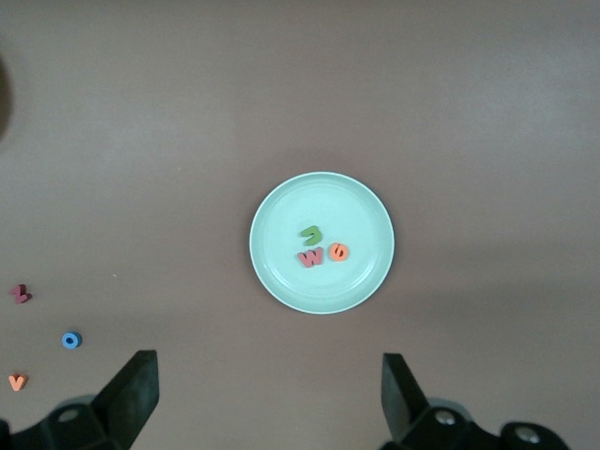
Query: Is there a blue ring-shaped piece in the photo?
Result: Yes, there is.
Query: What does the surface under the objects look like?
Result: It is a plain, flat, greyish-brown surface.
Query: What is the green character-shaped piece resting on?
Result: A round plate.
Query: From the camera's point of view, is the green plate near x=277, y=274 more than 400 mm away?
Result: yes
